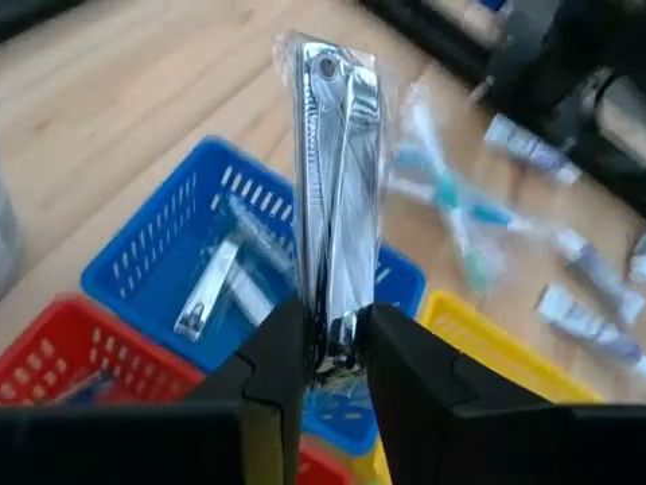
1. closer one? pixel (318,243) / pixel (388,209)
Pixel (318,243).
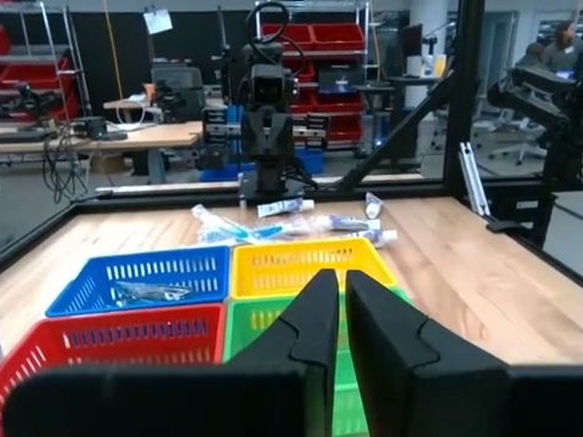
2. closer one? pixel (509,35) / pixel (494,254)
Pixel (494,254).
